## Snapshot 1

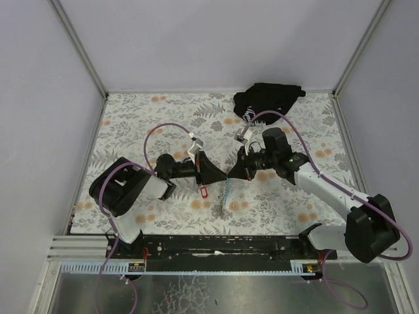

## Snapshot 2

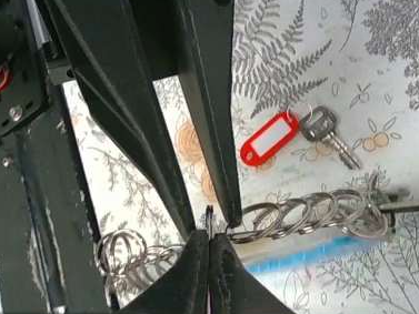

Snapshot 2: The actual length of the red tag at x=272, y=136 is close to 4.9 cm.
